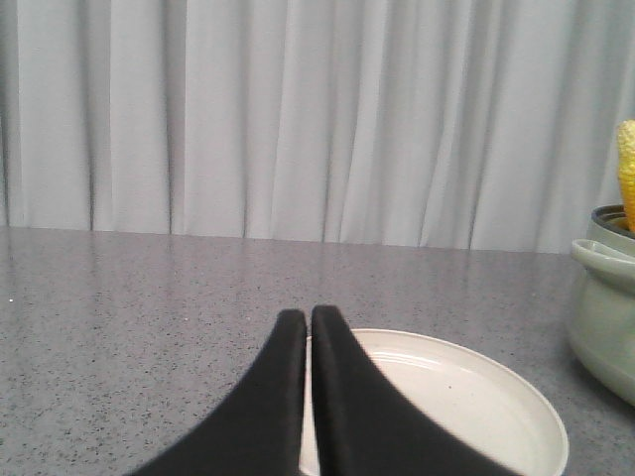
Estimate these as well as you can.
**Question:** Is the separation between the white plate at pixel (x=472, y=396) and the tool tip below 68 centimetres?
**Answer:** yes

